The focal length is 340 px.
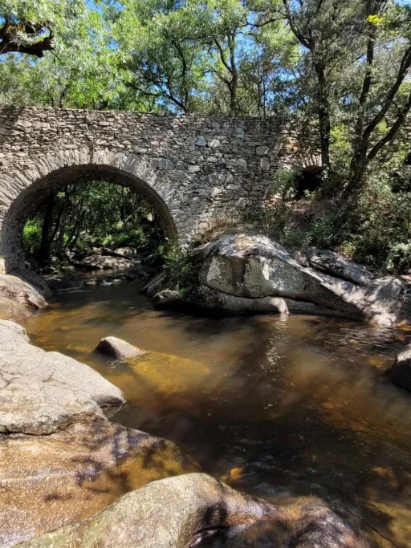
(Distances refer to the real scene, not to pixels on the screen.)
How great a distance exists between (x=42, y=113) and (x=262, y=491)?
985 centimetres

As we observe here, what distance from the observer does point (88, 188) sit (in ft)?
54.4

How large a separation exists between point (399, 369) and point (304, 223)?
18.6 feet

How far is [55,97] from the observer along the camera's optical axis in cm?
1393

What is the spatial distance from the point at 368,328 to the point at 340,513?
4.43 meters

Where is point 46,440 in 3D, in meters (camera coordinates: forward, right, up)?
(3.25, -1.44, -1.46)

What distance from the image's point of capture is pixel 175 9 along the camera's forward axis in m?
14.1

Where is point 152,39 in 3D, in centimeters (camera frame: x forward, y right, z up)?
(1319, -225, 1009)

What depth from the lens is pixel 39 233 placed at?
65.3 ft

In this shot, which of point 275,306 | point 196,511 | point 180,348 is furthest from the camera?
point 275,306

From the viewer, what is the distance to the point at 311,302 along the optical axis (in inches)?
301

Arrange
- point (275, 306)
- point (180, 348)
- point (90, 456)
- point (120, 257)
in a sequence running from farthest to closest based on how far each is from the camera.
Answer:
point (120, 257) > point (275, 306) > point (180, 348) > point (90, 456)

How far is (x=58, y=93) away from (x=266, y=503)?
53.3ft

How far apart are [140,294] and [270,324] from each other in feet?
15.9

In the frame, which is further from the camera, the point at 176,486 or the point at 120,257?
the point at 120,257

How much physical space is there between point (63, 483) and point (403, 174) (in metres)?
9.94

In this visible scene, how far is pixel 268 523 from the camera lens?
8.66 feet

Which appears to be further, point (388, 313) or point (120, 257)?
point (120, 257)

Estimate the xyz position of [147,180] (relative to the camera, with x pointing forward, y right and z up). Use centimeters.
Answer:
(971, -173, 283)

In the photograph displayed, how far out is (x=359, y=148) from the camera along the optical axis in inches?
363

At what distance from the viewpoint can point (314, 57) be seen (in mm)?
9088

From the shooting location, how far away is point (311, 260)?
26.6 feet

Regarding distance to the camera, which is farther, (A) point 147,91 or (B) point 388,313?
(A) point 147,91
